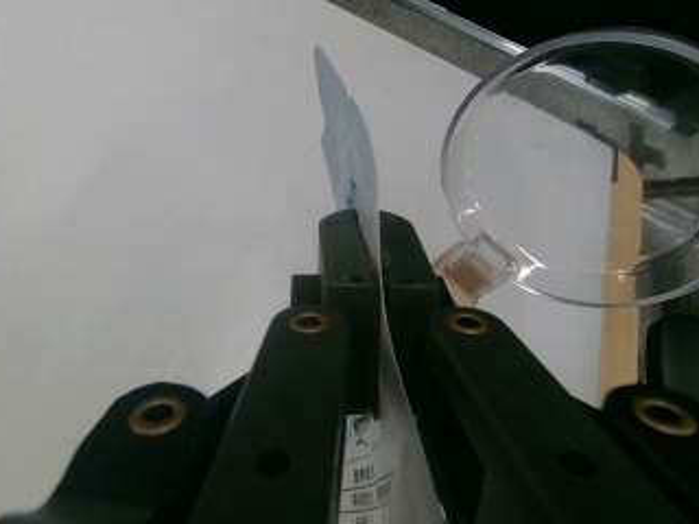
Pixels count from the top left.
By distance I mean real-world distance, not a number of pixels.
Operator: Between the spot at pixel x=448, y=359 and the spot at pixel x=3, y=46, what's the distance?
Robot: The distance separating the spot at pixel x=448, y=359 and the spot at pixel x=3, y=46 is roughly 31.0 cm.
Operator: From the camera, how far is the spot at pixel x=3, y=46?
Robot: The estimated depth of the spot at pixel x=3, y=46 from the camera is 25.6 cm.
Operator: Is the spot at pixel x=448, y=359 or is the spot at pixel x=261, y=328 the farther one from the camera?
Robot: For the spot at pixel x=448, y=359 versus the spot at pixel x=261, y=328, the deeper object is the spot at pixel x=261, y=328.
